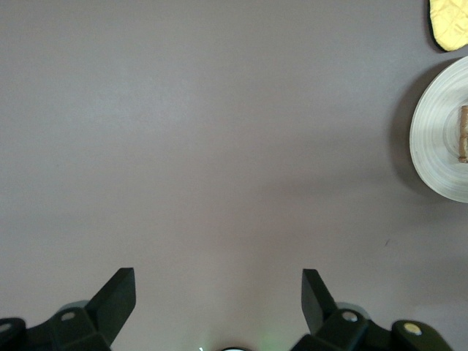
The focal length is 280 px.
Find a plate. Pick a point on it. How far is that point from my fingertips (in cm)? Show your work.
Where the fingertips would meet: pixel (218, 285), depth ≈ 16.4 cm
Plate: pixel (434, 133), depth ≈ 58.2 cm
Forward = object depth - fingertip depth = 58.2 - 16.4 = 41.8 cm
Right of the fingertips ≈ 42.1 cm
Down from the fingertips ≈ -15.6 cm
Straight-line distance = sqrt(forward^2 + right^2 + down^2) = sqrt(41.8^2 + 42.1^2 + (-15.6)^2) = 61.3 cm
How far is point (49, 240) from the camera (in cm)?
64.6
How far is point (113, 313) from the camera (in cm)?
12.5
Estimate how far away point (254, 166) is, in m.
0.612
